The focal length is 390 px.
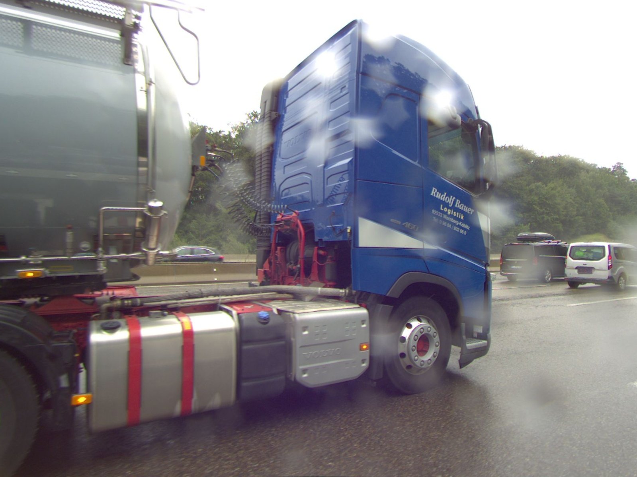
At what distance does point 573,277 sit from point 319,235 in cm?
1502

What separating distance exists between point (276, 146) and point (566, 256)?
15140 millimetres

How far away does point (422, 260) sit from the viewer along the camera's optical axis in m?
4.02

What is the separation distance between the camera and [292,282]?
12.9 feet

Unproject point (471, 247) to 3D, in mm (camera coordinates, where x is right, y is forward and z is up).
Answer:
(1746, 4457, -99)

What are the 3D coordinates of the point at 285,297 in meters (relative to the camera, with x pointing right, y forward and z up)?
(-0.31, 3.68, -0.54)

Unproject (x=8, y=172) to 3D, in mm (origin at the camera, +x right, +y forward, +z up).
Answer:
(-1969, 2498, 405)

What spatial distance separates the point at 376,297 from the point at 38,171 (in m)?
2.79

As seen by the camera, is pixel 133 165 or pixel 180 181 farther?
pixel 180 181

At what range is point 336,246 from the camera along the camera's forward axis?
3542 mm

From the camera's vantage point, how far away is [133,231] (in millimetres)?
2864

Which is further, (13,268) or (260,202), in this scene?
(260,202)

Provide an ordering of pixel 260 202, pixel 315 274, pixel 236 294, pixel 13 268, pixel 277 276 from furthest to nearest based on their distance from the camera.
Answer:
pixel 260 202 > pixel 277 276 > pixel 315 274 > pixel 236 294 > pixel 13 268

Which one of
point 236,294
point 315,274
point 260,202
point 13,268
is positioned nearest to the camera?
point 13,268

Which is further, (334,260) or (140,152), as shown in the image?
(334,260)

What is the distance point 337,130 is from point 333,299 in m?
1.49

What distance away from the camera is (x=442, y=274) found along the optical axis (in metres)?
4.16

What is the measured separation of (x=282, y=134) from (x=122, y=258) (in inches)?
88.0

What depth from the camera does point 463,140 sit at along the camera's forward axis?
434cm

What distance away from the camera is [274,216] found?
4.29 metres

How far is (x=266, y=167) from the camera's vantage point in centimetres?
471

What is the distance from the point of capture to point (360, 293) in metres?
3.60

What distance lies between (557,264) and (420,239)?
46.8ft
